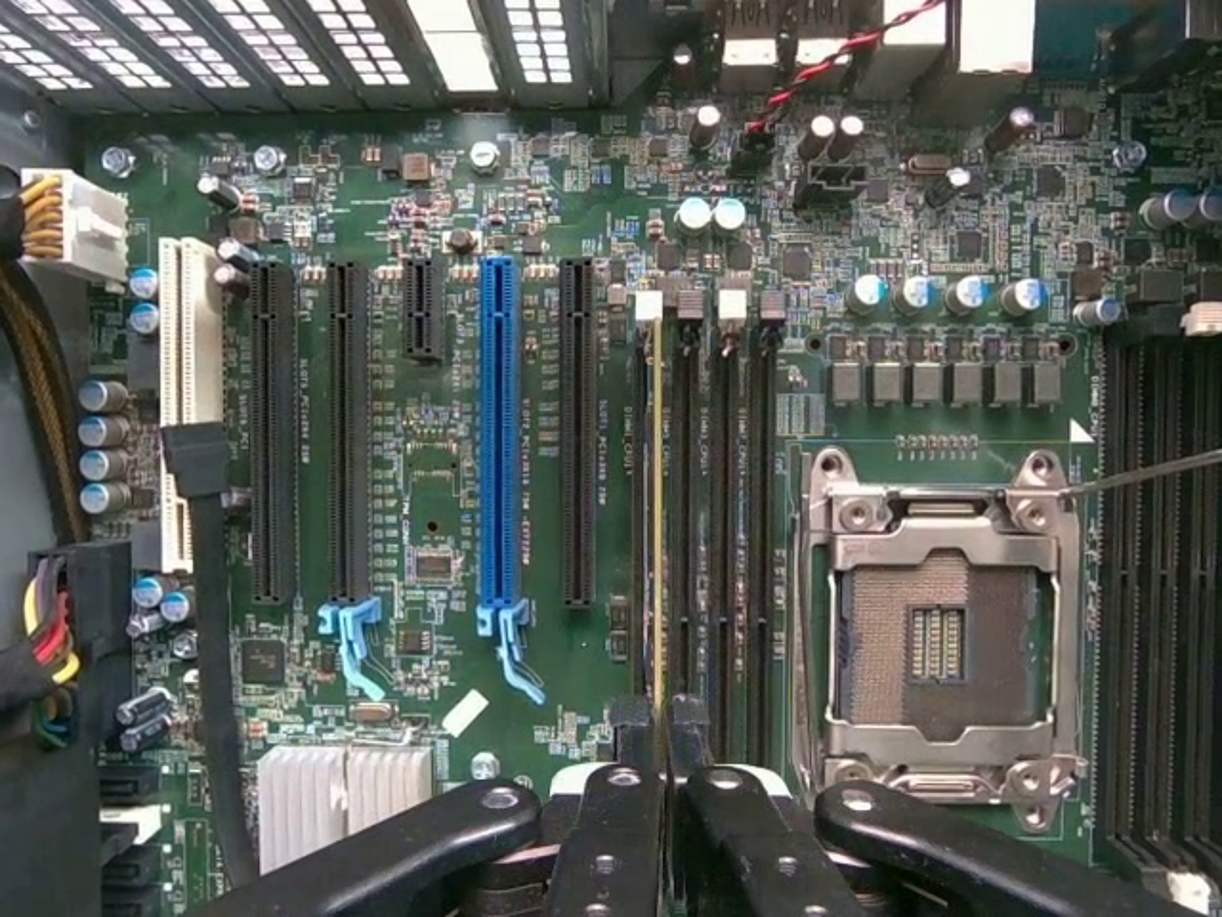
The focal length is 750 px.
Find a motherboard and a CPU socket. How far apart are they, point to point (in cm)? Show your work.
Motherboard: at (617, 402), depth ~ 20.2 cm
CPU socket: at (948, 593), depth ~ 19.8 cm
Gap across the image ~ 10.1 cm
Depth gap = 20.2 - 19.8 = 0.4 cm
Total distance = sqrt(gap across the image**2 + depth gap**2) = sqrt(10.1**2 + 0.4**2) = 10.1 cm
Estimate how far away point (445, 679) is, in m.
0.205
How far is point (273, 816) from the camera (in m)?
0.196
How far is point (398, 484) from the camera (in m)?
0.204
